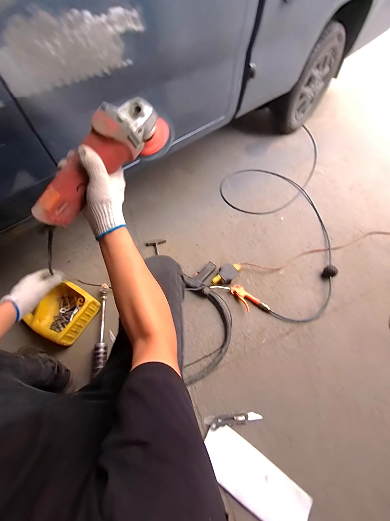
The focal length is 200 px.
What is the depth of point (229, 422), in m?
0.69
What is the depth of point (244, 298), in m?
0.89
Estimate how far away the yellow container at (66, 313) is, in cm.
82.7
